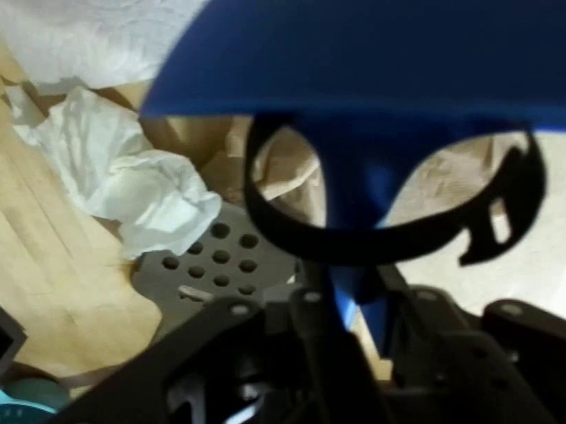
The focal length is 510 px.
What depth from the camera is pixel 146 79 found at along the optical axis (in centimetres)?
22.6

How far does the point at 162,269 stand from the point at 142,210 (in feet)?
0.285

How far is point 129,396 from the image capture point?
0.293ft

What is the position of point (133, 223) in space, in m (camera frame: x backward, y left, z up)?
(-0.237, 0.072, -0.005)

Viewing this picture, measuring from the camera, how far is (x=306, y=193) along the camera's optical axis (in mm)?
261

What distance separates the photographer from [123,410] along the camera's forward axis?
0.086 m

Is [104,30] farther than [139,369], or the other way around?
[104,30]

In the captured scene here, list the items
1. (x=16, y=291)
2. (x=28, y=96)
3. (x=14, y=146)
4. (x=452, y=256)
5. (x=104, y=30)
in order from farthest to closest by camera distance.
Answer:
1. (x=16, y=291)
2. (x=452, y=256)
3. (x=14, y=146)
4. (x=28, y=96)
5. (x=104, y=30)

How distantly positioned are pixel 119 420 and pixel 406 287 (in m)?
0.084

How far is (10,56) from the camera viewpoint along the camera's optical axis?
0.228 meters

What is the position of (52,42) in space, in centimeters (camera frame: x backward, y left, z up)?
(-21.6, 10.0, 7.4)

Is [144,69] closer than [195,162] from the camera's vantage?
Yes

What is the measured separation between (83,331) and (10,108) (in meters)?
0.192

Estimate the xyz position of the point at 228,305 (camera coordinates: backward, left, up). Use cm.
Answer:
(-12.0, 1.3, -2.3)

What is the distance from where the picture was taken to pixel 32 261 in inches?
12.77

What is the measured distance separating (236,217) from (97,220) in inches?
3.64

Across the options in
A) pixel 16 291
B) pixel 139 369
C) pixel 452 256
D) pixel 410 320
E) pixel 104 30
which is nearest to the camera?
pixel 139 369

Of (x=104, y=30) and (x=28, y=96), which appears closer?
(x=104, y=30)

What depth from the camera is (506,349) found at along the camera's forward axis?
12.0 cm

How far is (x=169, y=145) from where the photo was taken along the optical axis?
0.248 metres

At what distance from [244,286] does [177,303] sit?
0.185 ft

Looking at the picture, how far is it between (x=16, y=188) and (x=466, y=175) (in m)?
0.241

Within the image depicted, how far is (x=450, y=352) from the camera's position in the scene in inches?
3.96
